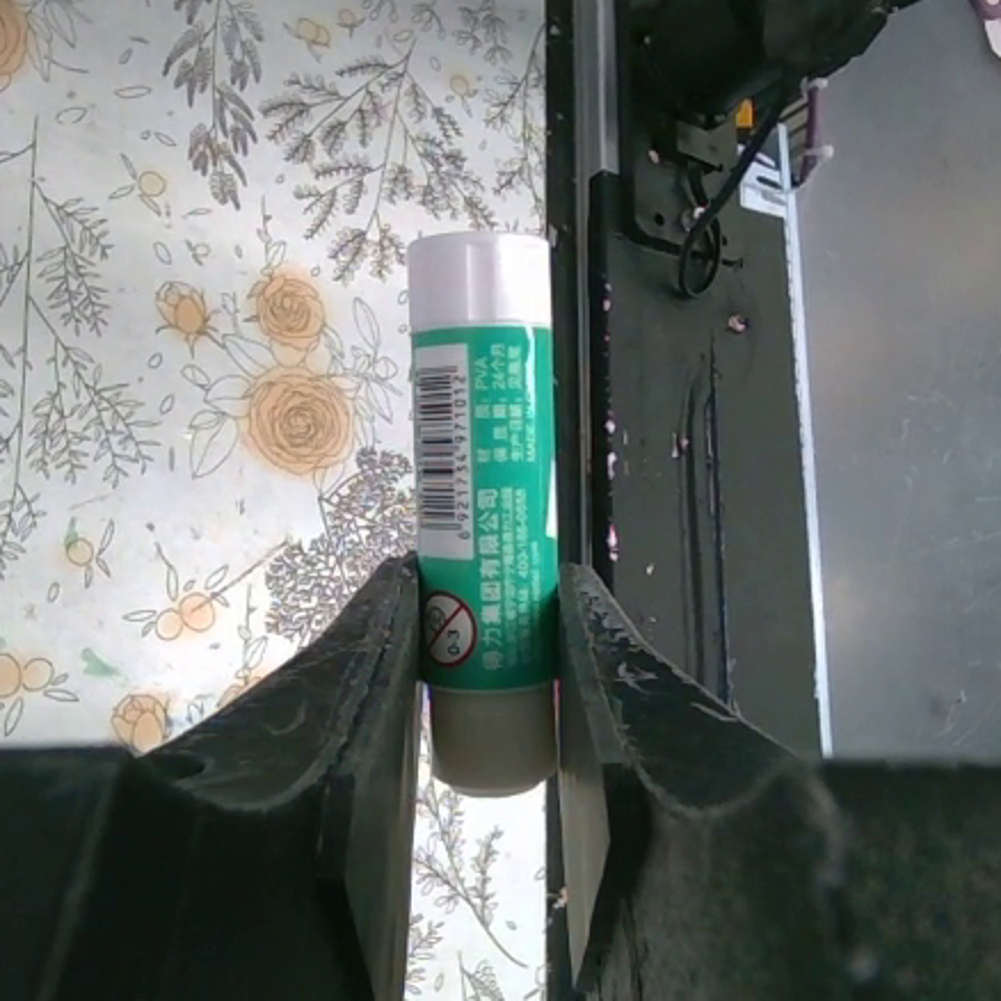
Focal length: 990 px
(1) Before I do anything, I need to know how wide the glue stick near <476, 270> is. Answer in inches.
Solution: Approximately 0.7 inches
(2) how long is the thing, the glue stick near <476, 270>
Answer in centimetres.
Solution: Approximately 7.4 centimetres
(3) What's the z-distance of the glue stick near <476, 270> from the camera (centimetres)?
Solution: Approximately 12.7 centimetres
